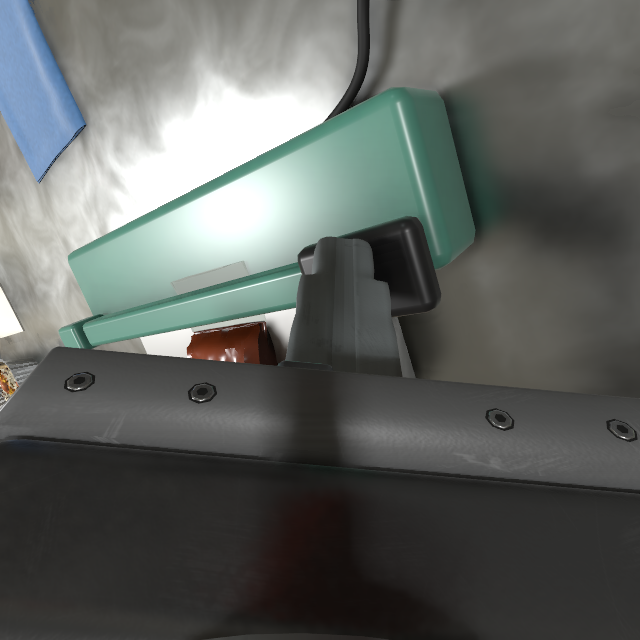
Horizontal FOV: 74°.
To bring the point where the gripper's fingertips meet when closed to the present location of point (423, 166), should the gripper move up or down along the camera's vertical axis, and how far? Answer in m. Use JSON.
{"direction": "up", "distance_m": 0.042}

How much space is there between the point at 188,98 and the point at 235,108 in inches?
1.70

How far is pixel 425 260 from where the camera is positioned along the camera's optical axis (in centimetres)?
15.1

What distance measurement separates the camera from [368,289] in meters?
0.126

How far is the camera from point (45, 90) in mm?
375

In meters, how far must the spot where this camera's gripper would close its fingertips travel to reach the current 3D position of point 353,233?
0.012

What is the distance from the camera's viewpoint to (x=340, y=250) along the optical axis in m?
0.148

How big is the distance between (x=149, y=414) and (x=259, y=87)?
25.2 centimetres

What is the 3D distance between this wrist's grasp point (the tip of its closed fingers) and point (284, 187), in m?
0.074

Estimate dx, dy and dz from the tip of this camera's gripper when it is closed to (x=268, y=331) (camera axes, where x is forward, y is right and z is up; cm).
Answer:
(9.7, -4.0, -2.9)

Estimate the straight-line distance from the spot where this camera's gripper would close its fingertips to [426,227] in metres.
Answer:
0.047

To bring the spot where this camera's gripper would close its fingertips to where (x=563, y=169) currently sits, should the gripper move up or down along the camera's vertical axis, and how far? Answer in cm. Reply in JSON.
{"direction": "up", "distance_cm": 4.7}

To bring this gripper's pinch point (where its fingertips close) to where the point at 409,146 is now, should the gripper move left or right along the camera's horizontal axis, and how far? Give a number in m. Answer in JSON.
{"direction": "right", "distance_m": 0.029}

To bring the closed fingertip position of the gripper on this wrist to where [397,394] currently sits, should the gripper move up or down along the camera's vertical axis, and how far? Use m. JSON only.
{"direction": "down", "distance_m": 0.035}

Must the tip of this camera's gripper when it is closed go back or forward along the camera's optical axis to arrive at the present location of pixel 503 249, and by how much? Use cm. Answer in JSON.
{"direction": "forward", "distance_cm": 6.0}

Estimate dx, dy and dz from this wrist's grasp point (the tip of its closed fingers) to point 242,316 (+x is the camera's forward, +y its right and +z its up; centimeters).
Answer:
(6.8, -5.0, -2.0)

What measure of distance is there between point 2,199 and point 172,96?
327mm

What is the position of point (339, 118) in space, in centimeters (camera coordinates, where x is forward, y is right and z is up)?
(18.9, 0.9, 8.9)

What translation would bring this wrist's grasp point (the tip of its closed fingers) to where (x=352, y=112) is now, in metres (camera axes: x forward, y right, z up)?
(0.022, 0.006, 0.067)

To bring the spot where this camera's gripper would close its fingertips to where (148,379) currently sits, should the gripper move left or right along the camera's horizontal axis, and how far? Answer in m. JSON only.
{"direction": "left", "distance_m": 0.038}
